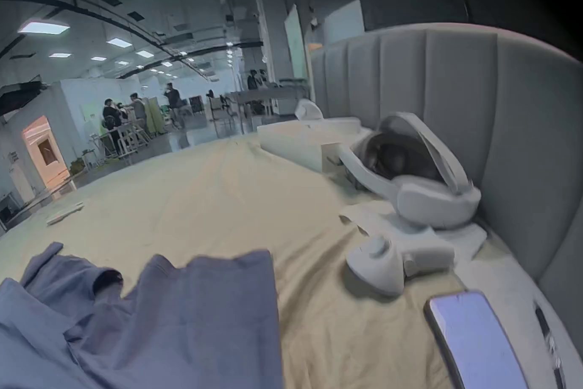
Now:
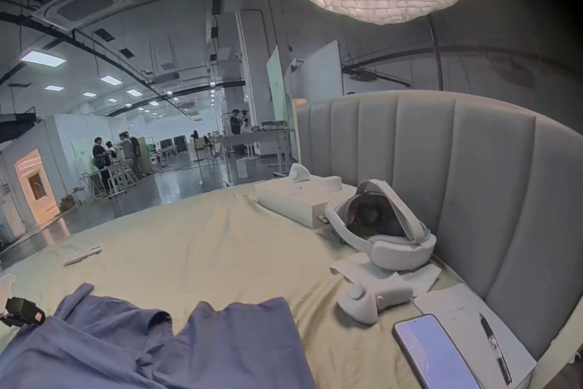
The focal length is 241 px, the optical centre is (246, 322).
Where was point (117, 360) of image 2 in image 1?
[50, 333]
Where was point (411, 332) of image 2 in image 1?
[451, 316]
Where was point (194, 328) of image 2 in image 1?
[137, 290]
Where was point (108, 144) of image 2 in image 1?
[119, 105]
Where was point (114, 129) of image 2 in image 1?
[126, 90]
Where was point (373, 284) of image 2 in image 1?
[399, 239]
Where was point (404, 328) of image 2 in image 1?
[442, 307]
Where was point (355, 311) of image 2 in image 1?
[372, 274]
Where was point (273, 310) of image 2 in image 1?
[249, 268]
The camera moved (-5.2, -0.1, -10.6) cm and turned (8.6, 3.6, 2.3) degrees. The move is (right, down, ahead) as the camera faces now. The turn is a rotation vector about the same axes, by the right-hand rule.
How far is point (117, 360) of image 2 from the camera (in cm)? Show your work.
Same point in image 1: (50, 333)
Lens distortion: too large to triangulate
Depth by eye ≈ 30.9 cm
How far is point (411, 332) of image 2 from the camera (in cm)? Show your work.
Same point in image 1: (451, 316)
Lens distortion: too large to triangulate
Depth by eye ≈ 28.2 cm
